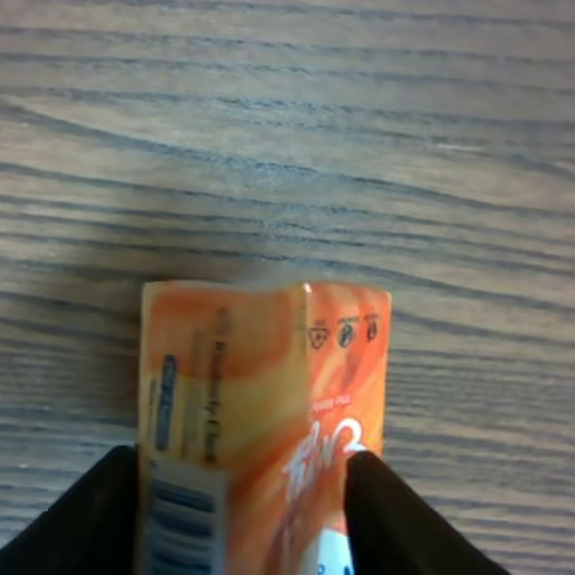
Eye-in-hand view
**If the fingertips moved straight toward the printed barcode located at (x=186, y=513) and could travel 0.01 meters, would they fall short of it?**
yep

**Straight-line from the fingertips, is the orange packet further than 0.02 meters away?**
yep

